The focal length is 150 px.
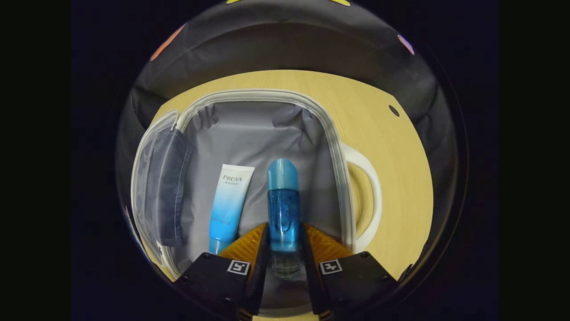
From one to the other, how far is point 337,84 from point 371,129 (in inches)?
8.01

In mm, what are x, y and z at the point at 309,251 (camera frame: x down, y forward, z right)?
(78, 89, 17)

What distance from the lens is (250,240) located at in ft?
0.348

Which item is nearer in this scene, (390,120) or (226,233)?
(226,233)

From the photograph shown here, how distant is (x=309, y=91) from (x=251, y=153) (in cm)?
23.2

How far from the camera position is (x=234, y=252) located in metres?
0.083

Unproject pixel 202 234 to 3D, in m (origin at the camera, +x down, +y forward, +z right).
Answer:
(0.120, 0.156, -0.125)

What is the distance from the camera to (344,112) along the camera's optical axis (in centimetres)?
27.8

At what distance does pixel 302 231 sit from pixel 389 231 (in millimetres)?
185

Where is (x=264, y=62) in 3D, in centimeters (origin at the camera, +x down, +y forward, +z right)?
(-35.6, 32.5, -6.9)

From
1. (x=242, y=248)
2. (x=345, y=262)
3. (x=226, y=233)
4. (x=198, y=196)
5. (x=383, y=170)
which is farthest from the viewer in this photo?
(x=383, y=170)

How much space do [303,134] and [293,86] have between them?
19.6 cm

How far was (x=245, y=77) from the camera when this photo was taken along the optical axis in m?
0.329

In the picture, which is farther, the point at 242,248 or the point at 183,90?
the point at 183,90

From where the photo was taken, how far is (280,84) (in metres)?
0.316

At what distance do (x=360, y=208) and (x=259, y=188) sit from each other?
15.9 centimetres

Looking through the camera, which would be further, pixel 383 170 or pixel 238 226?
pixel 383 170

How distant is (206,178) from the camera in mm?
196

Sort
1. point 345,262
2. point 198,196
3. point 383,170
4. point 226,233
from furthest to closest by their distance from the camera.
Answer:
point 383,170 → point 198,196 → point 226,233 → point 345,262

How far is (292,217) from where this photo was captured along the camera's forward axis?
0.133m

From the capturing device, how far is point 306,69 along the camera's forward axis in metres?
0.383

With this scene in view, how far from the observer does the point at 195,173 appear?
19.4 centimetres

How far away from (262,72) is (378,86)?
0.482 metres
